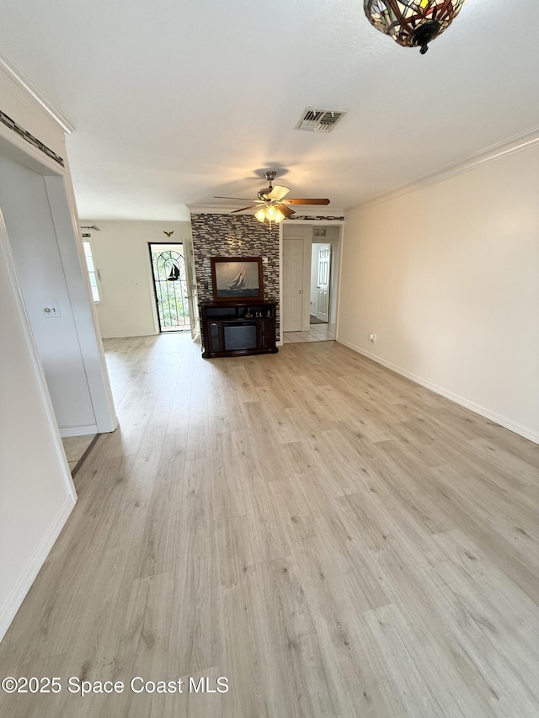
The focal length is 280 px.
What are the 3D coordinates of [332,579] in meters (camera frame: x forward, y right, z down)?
(1.33, 0.30, 1.05)

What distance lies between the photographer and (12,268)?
1386mm

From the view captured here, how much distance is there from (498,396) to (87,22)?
3.77 metres

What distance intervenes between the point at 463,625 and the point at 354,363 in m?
3.51

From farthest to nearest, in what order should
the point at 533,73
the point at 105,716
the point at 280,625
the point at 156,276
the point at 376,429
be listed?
the point at 156,276, the point at 376,429, the point at 533,73, the point at 280,625, the point at 105,716

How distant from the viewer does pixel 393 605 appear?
122 cm

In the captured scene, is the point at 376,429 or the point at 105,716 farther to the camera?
the point at 376,429

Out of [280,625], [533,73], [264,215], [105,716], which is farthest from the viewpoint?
[264,215]

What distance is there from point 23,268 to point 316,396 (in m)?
2.95

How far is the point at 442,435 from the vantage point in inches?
97.8

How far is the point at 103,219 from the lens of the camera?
581cm

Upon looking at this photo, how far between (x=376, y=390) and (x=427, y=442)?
109cm

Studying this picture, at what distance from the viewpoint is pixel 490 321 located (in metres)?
2.66

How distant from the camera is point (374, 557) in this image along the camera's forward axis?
1.42 m

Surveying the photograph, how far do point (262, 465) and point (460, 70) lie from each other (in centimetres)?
269

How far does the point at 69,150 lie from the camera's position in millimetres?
2449

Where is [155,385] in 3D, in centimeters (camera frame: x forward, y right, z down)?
(373, -153, 35)

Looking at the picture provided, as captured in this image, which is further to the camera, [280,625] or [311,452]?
[311,452]

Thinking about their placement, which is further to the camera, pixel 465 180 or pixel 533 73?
pixel 465 180

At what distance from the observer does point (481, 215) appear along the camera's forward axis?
8.70ft

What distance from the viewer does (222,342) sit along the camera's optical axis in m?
4.83

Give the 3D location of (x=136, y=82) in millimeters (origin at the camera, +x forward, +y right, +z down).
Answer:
(1592, -762, -1577)

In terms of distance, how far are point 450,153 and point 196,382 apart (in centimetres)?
367
